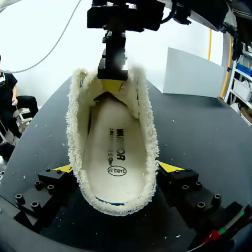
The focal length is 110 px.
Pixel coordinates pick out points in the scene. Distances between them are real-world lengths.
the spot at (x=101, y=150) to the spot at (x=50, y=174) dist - 2 in
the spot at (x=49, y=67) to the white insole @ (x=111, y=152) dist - 66 in
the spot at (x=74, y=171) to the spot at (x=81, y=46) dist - 60 in
